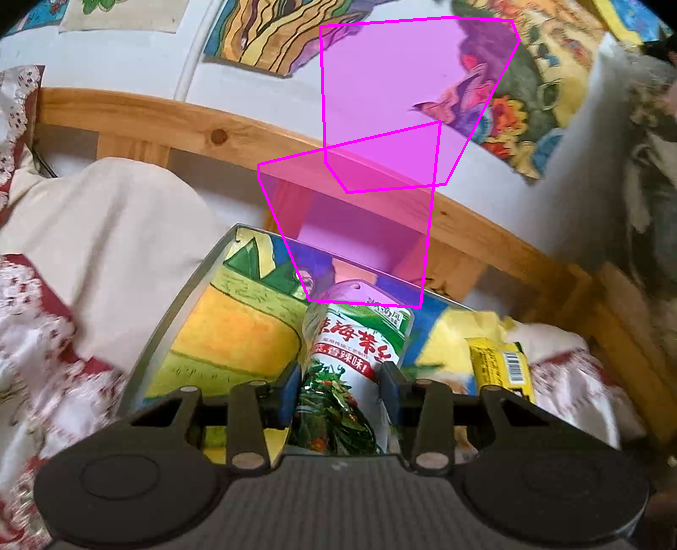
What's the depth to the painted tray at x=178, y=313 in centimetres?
26.1 centimetres
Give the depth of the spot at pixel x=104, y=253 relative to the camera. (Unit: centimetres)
24.2 centimetres
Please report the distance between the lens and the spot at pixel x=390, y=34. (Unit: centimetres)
29.2 centimetres
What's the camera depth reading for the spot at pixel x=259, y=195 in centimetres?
35.9 centimetres
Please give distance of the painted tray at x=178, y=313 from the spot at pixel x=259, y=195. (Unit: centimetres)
17.6 centimetres
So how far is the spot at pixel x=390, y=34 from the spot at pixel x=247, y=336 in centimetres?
39.8 centimetres
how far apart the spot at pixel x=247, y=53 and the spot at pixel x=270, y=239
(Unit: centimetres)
24.8 centimetres
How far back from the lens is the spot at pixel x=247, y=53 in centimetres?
29.6 centimetres
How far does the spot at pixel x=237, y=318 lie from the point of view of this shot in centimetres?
29.9 centimetres
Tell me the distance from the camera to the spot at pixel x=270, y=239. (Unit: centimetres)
34.9 centimetres
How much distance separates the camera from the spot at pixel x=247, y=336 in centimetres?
29.1 centimetres
